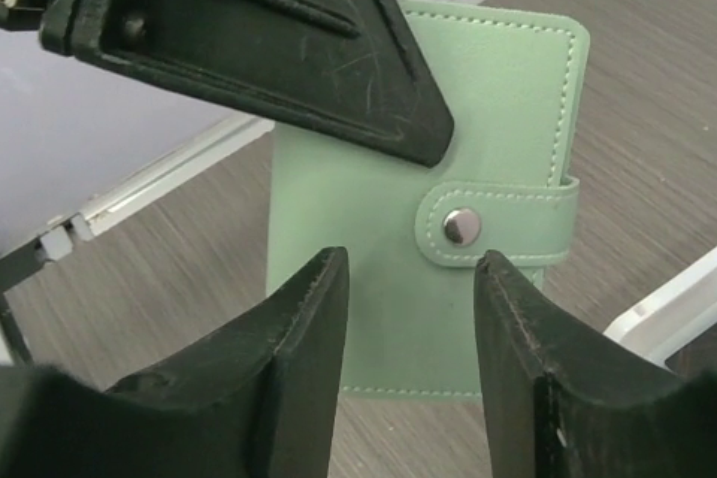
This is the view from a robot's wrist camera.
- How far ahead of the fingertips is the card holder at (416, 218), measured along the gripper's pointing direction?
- 13 mm
